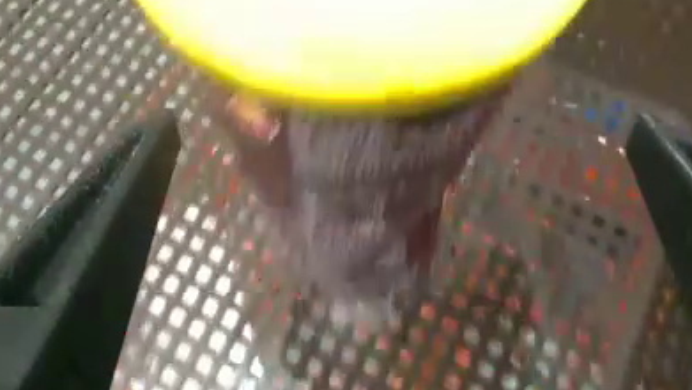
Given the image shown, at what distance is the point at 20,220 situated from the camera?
0.31 m

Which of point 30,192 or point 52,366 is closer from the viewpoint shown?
point 52,366

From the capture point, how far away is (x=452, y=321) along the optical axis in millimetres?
282

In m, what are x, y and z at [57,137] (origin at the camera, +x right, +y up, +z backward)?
(-0.161, 0.032, -0.328)

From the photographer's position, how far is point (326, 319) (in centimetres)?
28.6

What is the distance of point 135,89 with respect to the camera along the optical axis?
13.29 inches

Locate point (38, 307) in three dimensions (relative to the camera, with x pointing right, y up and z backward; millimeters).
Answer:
(-43, -15, -83)

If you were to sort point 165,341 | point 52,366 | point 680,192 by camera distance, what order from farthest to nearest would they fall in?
point 165,341 > point 680,192 > point 52,366

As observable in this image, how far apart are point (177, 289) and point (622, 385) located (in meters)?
0.21

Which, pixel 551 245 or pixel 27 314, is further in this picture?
pixel 551 245

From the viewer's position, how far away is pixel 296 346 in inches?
11.14

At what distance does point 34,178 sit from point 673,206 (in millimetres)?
313

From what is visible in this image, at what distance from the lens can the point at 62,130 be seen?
12.92 inches

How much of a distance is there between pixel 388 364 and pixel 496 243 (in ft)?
0.26

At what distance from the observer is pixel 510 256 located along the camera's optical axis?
0.29m

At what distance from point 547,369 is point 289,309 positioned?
12.4 cm

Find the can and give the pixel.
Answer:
(358,194)

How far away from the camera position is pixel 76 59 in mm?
342
